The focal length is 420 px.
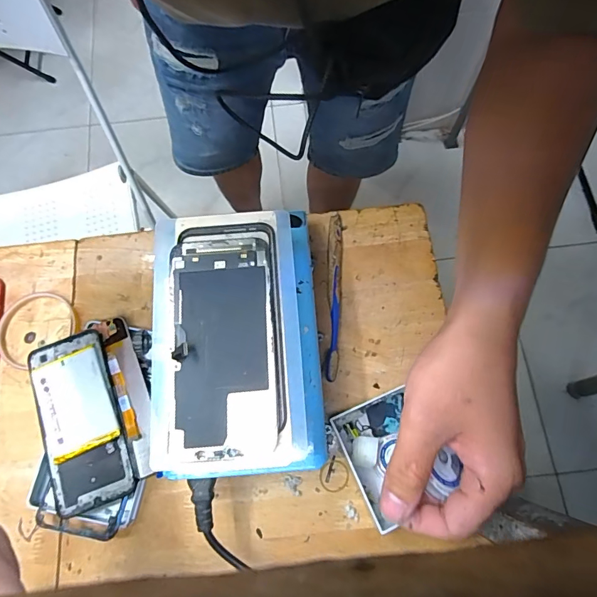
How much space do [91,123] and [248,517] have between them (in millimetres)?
1352

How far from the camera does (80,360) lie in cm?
41.1

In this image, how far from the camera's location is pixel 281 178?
1223 millimetres

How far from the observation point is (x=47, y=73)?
137.0cm

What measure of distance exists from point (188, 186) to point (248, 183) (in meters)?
0.368

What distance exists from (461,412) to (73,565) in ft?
1.238

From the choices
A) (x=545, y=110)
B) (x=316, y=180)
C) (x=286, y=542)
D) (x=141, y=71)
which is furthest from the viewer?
(x=141, y=71)

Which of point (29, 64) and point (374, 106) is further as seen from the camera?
point (29, 64)

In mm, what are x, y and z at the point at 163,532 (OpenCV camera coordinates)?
(-125, 216, 389)

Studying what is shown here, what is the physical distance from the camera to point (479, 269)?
26.1 cm

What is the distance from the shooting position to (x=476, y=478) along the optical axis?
22.6cm

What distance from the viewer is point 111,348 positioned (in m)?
0.423

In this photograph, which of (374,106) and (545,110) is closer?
(545,110)

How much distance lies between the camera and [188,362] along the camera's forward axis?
0.981 ft

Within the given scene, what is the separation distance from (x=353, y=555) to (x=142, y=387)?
252mm

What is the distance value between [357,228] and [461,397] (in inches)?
11.05

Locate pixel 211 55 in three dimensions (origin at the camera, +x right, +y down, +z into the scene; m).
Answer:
(-0.117, -0.326, 0.565)

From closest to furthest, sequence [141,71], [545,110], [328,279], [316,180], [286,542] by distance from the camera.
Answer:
1. [545,110]
2. [286,542]
3. [328,279]
4. [316,180]
5. [141,71]

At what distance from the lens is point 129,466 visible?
1.266ft

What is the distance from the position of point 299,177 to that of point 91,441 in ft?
3.047

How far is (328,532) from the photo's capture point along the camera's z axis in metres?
0.388

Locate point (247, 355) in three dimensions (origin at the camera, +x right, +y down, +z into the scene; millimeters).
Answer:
(-36, 40, 296)

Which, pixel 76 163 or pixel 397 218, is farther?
pixel 76 163
